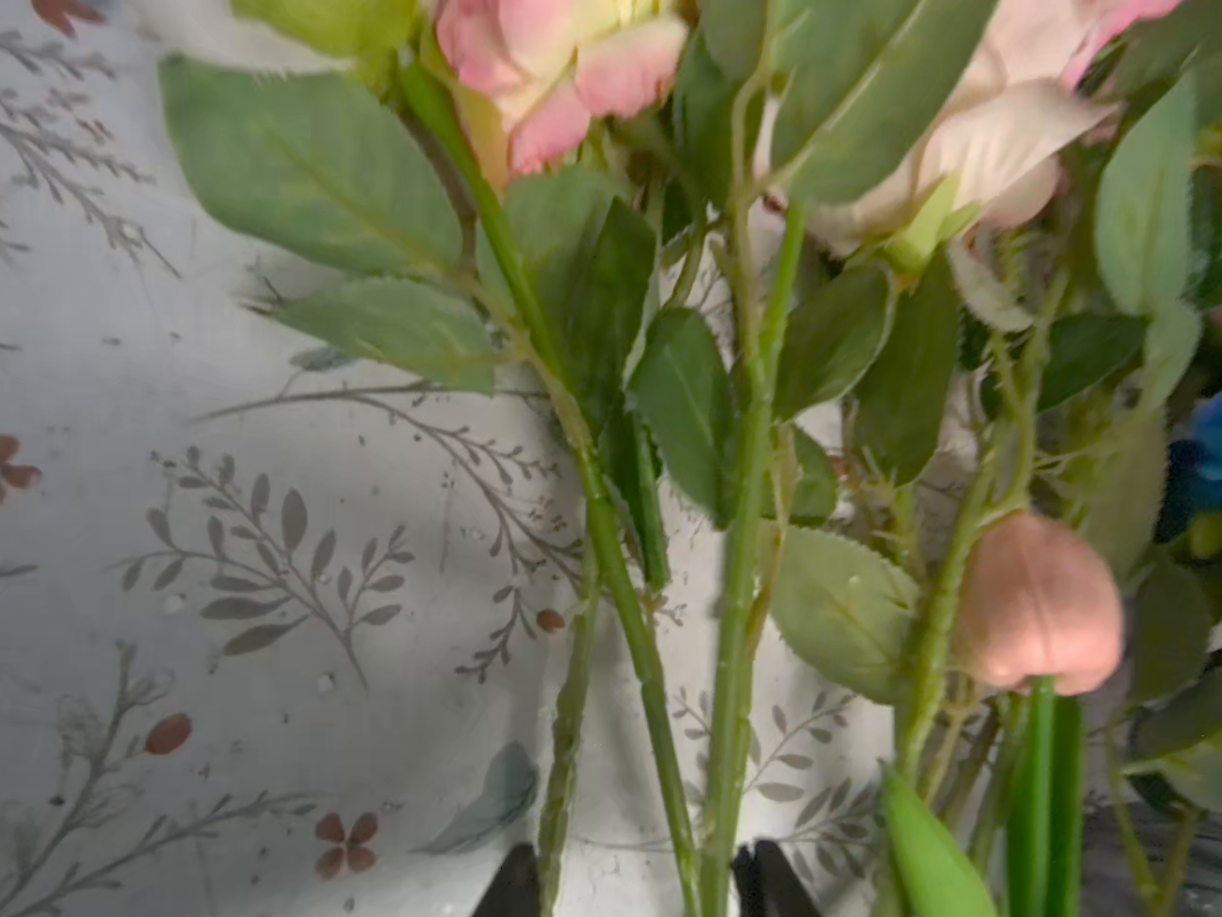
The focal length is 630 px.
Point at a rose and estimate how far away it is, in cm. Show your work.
Position in the image: (561, 32)
Edges: (451, 64), (675, 64)
Apparent size = 675 - 451 = 224 px
Actual size ~ 4.4 cm
Distance from the camera = focal length * actual size / apparent size = 630 * 4.4 / 224 = 12.4 cm
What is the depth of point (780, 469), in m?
0.15
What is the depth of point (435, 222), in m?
0.12
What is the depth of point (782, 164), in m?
0.11
